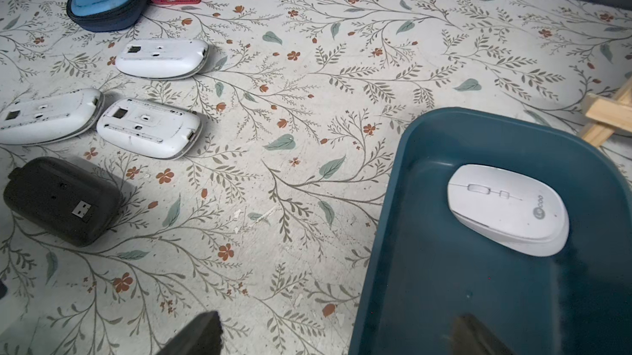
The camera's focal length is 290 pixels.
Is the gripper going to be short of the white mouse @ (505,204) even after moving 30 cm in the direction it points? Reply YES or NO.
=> NO
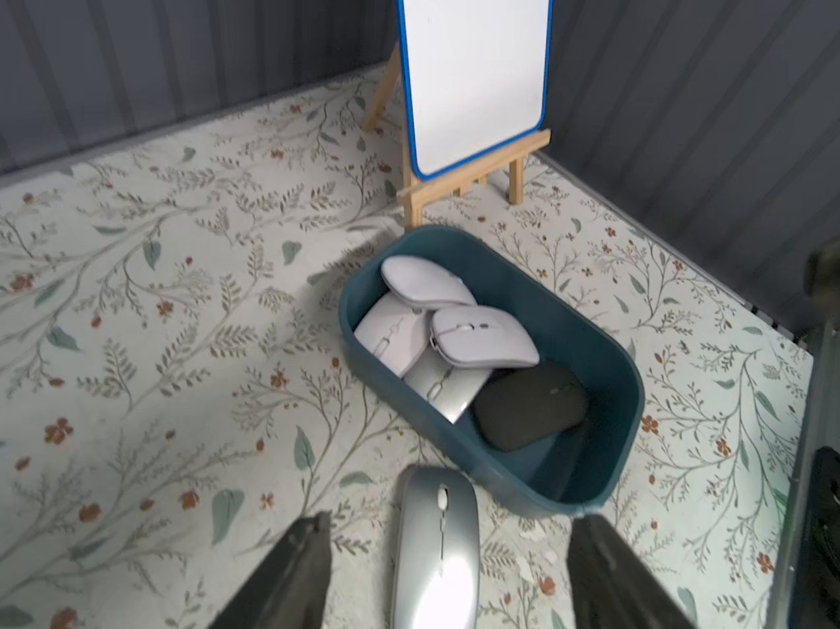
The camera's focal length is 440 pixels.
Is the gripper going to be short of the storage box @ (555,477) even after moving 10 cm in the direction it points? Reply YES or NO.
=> YES
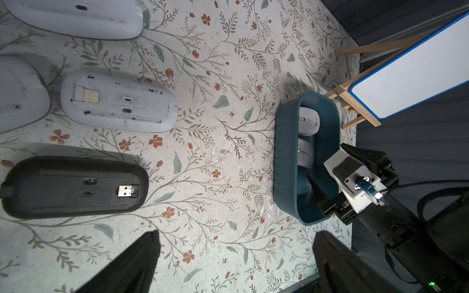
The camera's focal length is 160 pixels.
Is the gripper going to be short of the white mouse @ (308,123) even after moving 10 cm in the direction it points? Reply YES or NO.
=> YES
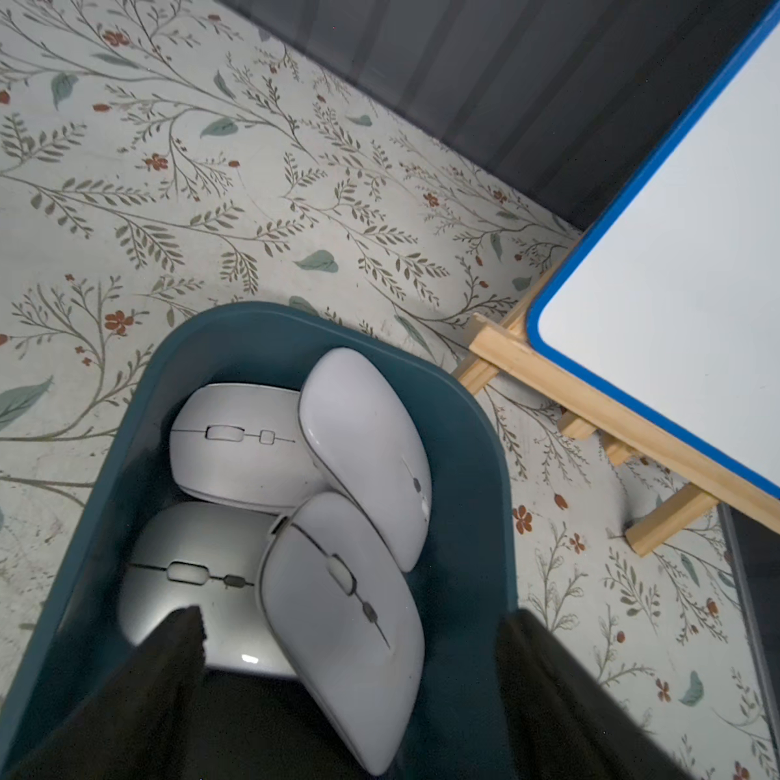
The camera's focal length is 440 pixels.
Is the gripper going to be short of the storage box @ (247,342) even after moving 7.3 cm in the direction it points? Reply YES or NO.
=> YES
